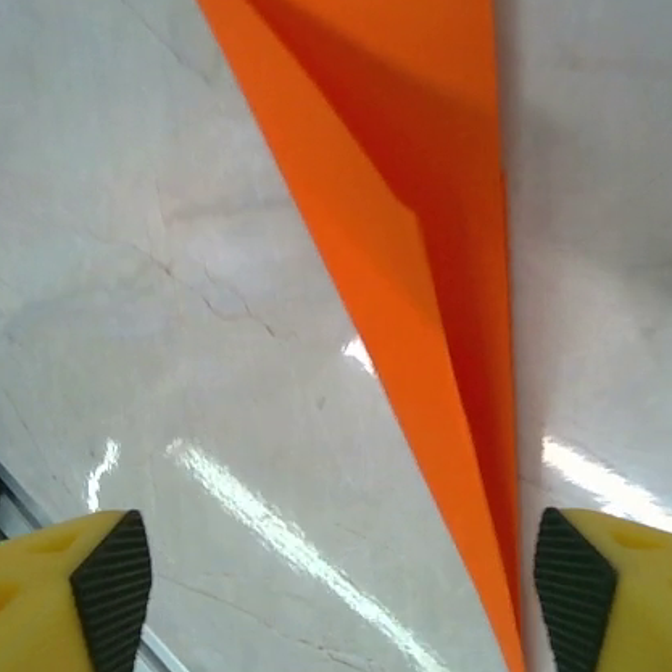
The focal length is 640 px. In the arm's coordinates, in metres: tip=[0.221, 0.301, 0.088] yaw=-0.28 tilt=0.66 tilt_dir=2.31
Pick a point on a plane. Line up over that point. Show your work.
Plane: pixel (390, 219)
Where the gripper would land: (516, 408)
Gap right in the image ≈ -0.034 m
Gap up in the image ≈ 0.047 m
Image right, in the arm's axes = (cos(yaw), sin(yaw)) = (cos(-0.28), sin(-0.28)) = (0.961, -0.276)
Image up, in the arm's axes = (-sin(yaw), cos(yaw)) = (0.276, 0.961)
Move = gap right · image right + gap up · image up = -0.034 · (0.961, -0.276) + 0.047 · (0.276, 0.961) = (-0.020, 0.055) m
Goal = tip + move = (0.221, 0.301) + (-0.020, 0.055) = (0.201, 0.356) m
Length of the move = √((-0.020)² + 0.055²) = 0.059 m
Lined up to begin with (within 0.02 m)? 0.059 ≥ 0.02, so no
